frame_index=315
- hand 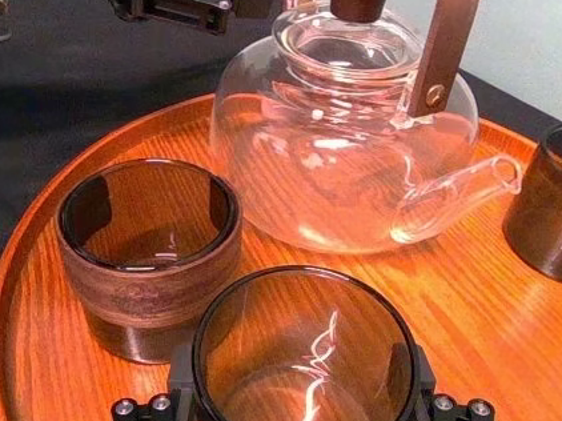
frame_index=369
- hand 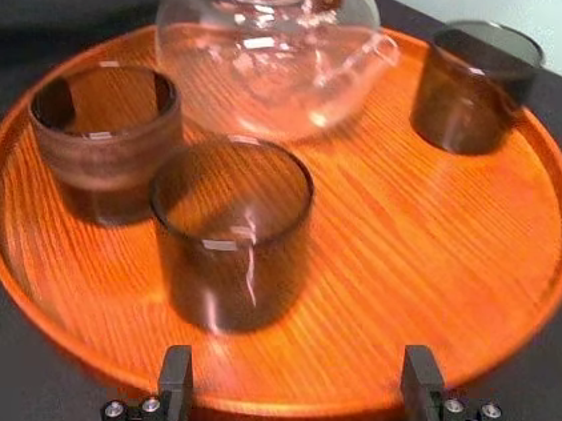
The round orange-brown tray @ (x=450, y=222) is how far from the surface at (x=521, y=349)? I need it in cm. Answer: 7.6 centimetres
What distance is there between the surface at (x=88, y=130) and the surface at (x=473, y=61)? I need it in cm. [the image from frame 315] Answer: 33.4 centimetres
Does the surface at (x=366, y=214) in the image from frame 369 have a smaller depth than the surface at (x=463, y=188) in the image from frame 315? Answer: no
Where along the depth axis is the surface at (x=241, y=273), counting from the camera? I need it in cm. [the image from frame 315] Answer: 26.1 centimetres
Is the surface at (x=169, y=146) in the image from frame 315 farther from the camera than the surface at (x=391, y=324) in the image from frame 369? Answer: yes
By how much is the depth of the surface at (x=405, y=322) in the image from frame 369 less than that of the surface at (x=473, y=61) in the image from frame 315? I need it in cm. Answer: 23.2 centimetres
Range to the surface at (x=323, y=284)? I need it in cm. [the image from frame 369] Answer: 25.0 centimetres
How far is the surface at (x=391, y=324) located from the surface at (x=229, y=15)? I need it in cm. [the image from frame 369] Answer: 18.2 centimetres
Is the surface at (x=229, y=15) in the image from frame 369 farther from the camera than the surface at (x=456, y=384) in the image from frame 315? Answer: yes
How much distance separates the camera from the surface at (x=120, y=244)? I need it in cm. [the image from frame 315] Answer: 24.5 centimetres
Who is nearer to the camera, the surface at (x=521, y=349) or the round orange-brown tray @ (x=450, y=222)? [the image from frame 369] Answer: the surface at (x=521, y=349)
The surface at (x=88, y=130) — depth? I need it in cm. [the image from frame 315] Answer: 35.6 centimetres
